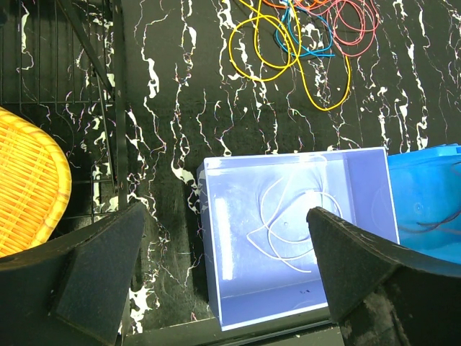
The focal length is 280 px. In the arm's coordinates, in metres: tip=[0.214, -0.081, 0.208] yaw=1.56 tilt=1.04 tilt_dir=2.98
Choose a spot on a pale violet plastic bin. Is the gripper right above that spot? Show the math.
Pale violet plastic bin: at (253, 288)
Spot straight below the gripper: (187, 215)
Offset right in the picture ≈ 0.084 m
Offset up in the picture ≈ -0.088 m
Picture right, in the arm's axes = (cos(yaw), sin(yaw)) = (cos(1.56), sin(1.56)) = (0.011, 1.000)
Picture up, in the arm's axes = (-sin(yaw), cos(yaw)) = (-1.000, 0.011)
Move = offset right * picture right + offset up * picture up = 0.084 * (0.011, 1.000) + (-0.088) * (-1.000, 0.011) = (0.089, 0.083) m
Goal = tip + move = (0.214, -0.081) + (0.089, 0.083) = (0.303, 0.002) m
Distance to move = sqrt(0.089^2 + 0.083^2) = 0.122 m
Lined up (within 0.02 m)? 0.122 >= 0.02, so no
